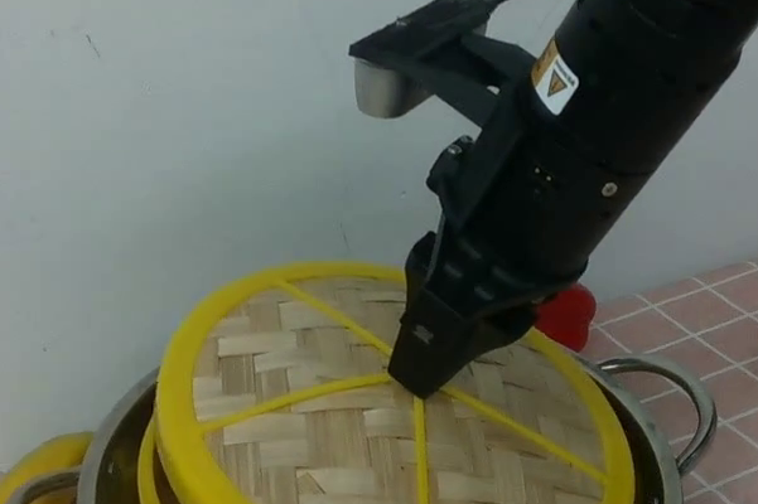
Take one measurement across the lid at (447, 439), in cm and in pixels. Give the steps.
True size ≈ 21.1 cm
Edges: (155, 420), (629, 451)
Size in pixels = √((629 − 155)² + (451 − 420)²) = 475 px
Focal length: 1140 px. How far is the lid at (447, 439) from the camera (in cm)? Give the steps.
Distance = focal length × true size ÷ size in pixels = 1140 × 21.1 ÷ 475 = 50.6 cm
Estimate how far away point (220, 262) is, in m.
0.627
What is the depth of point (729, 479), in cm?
63.5
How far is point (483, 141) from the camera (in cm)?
39.7
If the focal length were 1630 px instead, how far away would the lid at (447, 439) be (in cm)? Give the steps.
Distance = focal length × true size ÷ size in pixels = 1630 × 21.1 ÷ 475 = 72.4 cm
